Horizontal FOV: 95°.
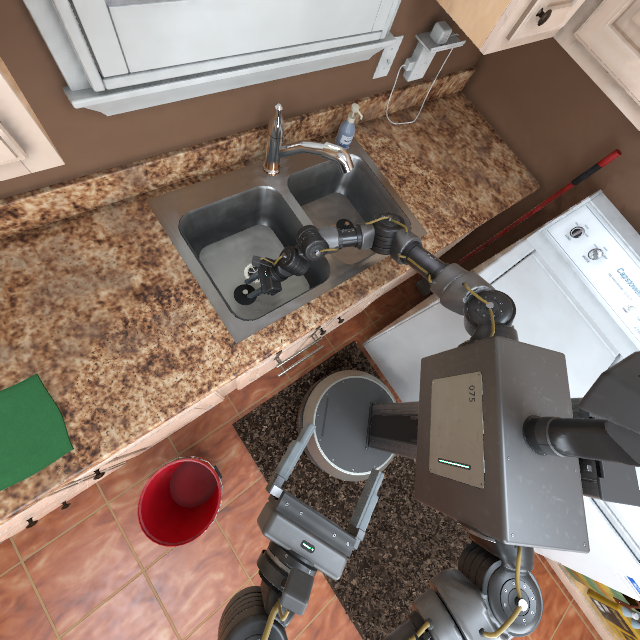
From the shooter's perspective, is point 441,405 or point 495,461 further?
point 441,405

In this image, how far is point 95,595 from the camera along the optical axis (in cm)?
124.8

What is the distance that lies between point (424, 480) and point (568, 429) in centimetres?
33.5

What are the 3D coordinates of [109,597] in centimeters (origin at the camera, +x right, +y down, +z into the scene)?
(-91.0, 120.0, 125.8)

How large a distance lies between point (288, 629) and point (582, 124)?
8.390 ft

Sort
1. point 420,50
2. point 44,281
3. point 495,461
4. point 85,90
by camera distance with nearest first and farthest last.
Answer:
point 495,461
point 85,90
point 44,281
point 420,50

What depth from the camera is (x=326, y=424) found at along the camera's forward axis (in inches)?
56.81

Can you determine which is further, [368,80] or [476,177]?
[476,177]

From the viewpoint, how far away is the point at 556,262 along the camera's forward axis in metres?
1.23

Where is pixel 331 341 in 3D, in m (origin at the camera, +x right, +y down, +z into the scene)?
(0.074, 0.137, 1.860)

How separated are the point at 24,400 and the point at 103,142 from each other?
2.065ft

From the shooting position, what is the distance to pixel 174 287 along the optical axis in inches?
32.08

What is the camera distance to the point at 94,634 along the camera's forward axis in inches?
47.75

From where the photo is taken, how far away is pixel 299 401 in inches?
66.72

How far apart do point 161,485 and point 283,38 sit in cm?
167.3

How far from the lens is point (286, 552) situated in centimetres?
32.6

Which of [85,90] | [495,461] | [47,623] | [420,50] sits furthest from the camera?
[47,623]

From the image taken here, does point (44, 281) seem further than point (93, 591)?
No

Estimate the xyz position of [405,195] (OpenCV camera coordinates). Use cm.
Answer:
(33.5, -48.8, 114.0)

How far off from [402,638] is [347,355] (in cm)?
141.0

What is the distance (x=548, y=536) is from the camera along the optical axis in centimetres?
48.0

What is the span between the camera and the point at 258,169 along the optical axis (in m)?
1.00

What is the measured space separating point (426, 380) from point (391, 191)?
0.74 meters
